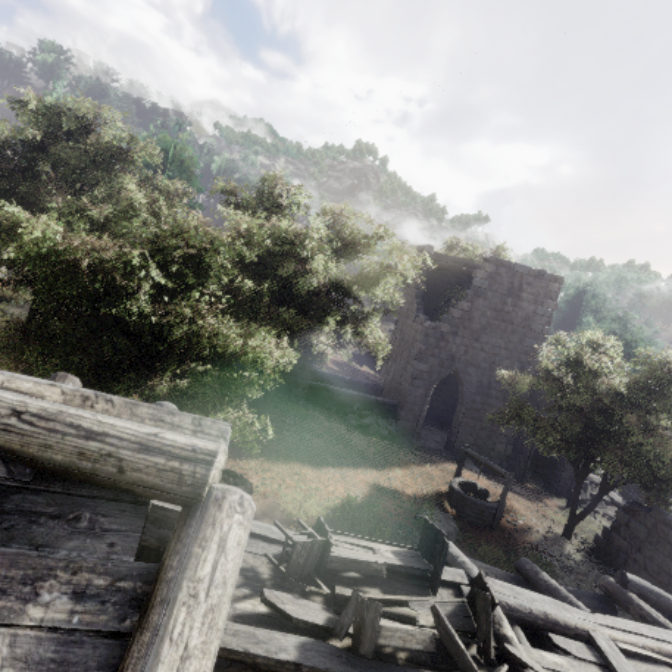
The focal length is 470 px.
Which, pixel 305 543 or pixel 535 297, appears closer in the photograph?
pixel 305 543

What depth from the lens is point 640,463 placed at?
50.5 ft

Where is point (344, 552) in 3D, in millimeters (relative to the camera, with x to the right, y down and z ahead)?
(166, 3566, 7958)

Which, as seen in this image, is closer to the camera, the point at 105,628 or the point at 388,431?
the point at 105,628

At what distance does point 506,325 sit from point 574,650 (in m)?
16.2

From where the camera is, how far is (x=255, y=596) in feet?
22.7

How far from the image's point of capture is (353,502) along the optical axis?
1352 cm

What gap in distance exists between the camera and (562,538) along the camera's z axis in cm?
1697

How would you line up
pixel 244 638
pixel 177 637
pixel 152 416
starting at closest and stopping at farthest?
pixel 177 637
pixel 152 416
pixel 244 638

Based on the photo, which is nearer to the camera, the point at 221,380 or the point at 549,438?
the point at 221,380

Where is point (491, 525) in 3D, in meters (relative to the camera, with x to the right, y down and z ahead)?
(5.33, 6.42, 16.08)

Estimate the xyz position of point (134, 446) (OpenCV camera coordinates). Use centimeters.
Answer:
(-130, 71, 314)

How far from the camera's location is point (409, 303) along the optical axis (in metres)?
26.2

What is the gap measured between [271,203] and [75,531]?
12.8 m

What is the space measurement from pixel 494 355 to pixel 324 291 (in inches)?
474

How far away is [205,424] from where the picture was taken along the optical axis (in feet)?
12.8

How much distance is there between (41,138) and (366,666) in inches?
670

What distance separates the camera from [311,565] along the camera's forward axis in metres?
7.48

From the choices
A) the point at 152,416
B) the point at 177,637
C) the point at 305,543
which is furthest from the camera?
the point at 305,543

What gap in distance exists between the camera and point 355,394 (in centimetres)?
2343

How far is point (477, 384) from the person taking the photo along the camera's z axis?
22820 mm

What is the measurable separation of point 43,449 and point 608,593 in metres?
12.8

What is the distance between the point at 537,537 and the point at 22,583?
17.2 meters
